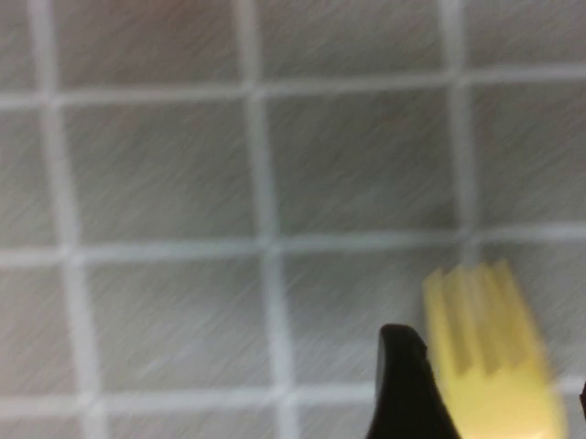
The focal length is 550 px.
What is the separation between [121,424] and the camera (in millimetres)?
161

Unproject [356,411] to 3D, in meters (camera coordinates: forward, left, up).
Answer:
(0.159, -0.019, -0.053)

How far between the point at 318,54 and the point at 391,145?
0.106 feet

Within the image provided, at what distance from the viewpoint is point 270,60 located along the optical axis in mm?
154

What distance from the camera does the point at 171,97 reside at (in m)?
0.155

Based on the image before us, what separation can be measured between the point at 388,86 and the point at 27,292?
4.62 inches

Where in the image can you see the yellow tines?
(485, 347)

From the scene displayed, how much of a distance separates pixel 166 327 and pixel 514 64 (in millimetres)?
122

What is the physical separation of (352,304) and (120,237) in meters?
0.069

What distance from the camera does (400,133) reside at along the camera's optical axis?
0.154 metres

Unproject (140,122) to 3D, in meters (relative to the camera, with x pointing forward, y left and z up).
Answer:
(0.156, 0.042, 0.029)

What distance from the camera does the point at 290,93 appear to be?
154mm

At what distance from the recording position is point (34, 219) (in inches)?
6.22

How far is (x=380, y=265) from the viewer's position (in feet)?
0.511

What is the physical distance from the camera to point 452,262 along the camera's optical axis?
155 mm
